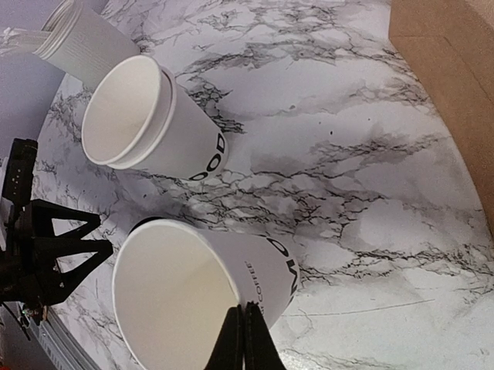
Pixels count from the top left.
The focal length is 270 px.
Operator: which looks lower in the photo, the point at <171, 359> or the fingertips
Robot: the point at <171, 359>
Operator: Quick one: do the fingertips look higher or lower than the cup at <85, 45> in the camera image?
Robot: lower
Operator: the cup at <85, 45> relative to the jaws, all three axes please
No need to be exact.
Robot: 22 centimetres to the left, then 13 centimetres up, then 29 centimetres forward
